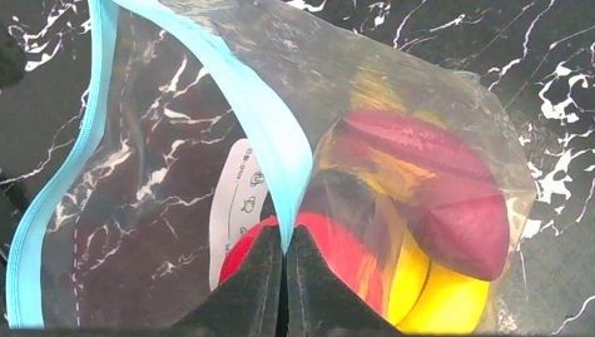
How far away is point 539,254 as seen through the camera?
348 millimetres

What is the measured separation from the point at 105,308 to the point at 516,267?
272 mm

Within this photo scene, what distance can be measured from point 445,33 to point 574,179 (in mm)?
133

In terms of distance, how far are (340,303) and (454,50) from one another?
328 millimetres

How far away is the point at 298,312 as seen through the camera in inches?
3.50

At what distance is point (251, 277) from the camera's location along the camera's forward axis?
0.344 ft

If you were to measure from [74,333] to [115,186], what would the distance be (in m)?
0.368

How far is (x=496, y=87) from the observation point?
1.232ft

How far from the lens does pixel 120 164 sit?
0.387 meters

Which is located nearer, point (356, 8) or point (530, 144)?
point (530, 144)

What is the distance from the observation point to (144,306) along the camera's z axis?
363 mm

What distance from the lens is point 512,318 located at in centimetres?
34.1

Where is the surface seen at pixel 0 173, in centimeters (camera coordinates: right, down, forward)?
(-21.8, 0.4, 39.5)

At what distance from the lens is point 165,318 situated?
0.360 metres

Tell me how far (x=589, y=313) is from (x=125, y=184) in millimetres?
316

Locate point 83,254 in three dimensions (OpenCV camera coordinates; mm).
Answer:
(-149, 60, 375)

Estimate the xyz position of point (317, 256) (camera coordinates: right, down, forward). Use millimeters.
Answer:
(4, 19, 120)

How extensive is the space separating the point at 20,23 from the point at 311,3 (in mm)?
229

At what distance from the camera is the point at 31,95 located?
1.333 ft
